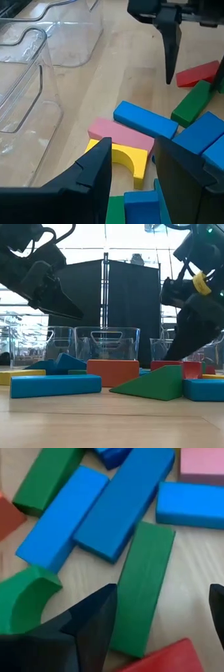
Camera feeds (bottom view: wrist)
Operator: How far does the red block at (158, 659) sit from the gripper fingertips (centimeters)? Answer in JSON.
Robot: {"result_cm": 4.1}
